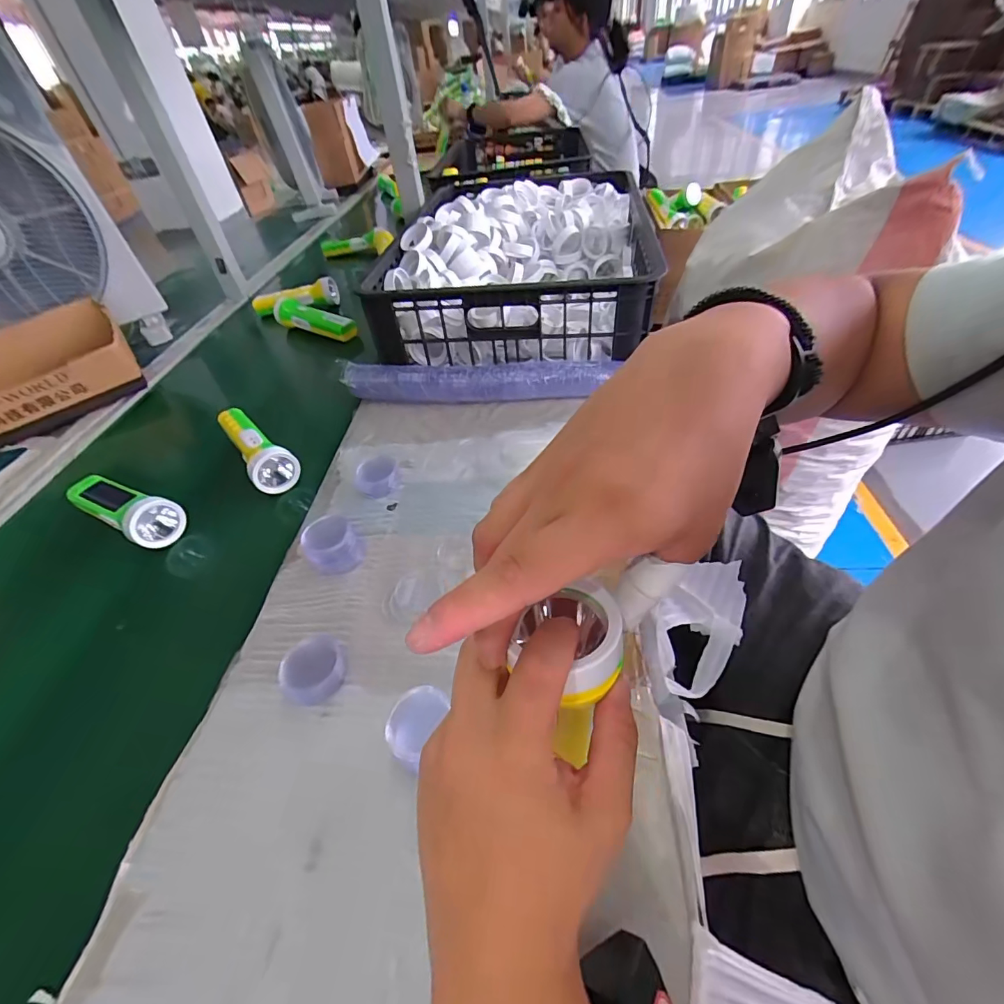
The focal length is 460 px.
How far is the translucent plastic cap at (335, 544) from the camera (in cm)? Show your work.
Edge pixels: (299, 544), (363, 544)
Real size ≈ 6.2 cm
Apparent size = 363 - 299 = 64 px
Depth = focal length * real size / apparent size = 460 * 6.2 / 64 = 44.6 cm
